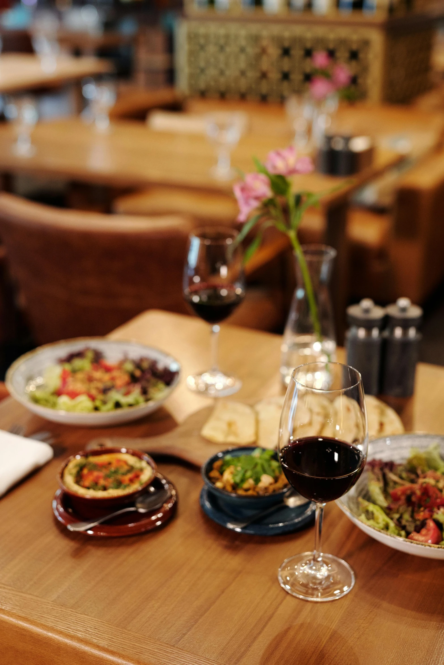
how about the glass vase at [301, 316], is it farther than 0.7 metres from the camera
Yes.
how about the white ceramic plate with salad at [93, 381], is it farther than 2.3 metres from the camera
No.
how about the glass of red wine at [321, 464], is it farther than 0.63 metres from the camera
Yes.
